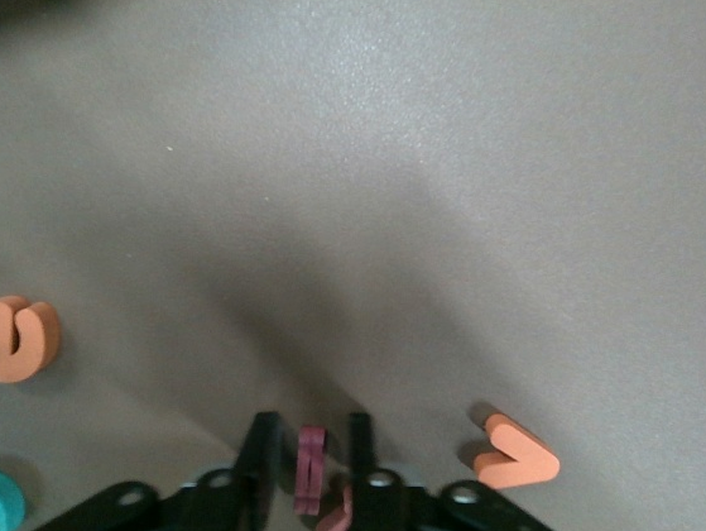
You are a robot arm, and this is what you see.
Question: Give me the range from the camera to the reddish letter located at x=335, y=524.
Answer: Approximately 15.7 centimetres.

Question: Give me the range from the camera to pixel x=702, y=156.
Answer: Approximately 14.2 centimetres.

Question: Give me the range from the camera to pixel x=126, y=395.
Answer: Approximately 15.4 centimetres.

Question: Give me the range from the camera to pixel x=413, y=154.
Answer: Approximately 14.2 centimetres.

